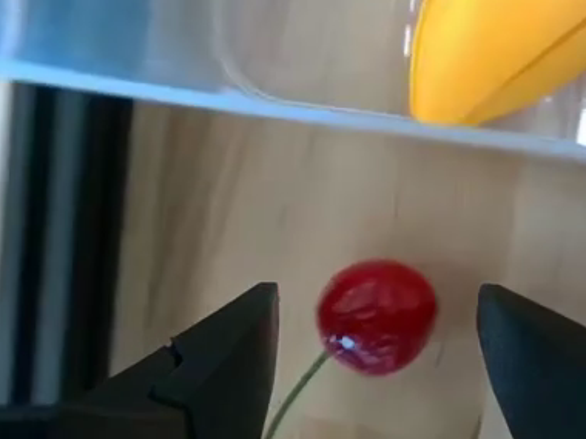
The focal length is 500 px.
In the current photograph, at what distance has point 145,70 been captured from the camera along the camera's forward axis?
0.410 feet

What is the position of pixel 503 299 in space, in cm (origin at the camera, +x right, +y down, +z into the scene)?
(4.0, 1.5, 9.3)

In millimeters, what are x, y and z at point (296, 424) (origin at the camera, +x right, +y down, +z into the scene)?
(1, 51, 124)

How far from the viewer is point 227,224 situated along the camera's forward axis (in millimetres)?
125

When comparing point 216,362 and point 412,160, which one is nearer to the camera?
point 216,362

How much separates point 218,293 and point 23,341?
45 millimetres

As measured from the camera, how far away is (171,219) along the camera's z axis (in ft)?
0.419

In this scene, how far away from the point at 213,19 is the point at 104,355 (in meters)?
0.089

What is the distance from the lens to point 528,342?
0.080m

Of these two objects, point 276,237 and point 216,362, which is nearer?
point 216,362

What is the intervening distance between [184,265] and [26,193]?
39 millimetres

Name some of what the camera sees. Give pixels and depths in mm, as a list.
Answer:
- box wall [298, 42]: 118 mm
- small round red fruit [375, 315]: 100 mm

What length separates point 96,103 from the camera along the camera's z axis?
11.8 cm

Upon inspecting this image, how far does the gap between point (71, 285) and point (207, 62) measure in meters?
0.061

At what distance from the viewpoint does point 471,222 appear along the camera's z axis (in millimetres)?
112

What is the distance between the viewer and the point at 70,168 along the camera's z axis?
0.116 metres

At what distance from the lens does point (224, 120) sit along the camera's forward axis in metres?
0.123
